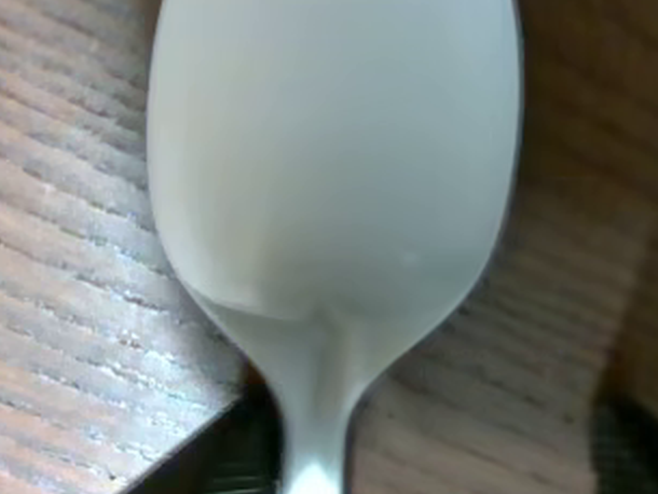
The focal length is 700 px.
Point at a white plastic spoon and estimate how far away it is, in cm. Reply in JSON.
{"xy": [335, 100], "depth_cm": 6.8}
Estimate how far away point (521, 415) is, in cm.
9.4
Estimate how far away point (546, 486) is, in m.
0.10
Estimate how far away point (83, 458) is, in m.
0.10
